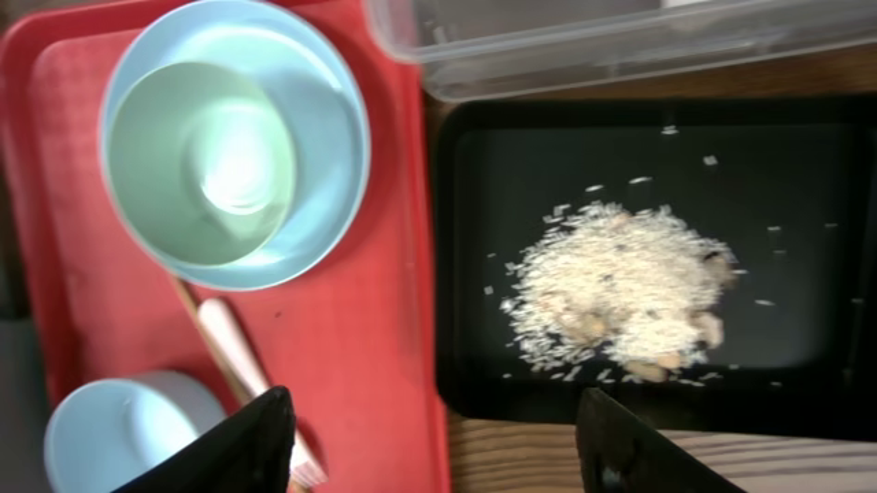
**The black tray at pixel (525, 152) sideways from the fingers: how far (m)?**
0.056 right

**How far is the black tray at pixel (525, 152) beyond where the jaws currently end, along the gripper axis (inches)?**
8.2

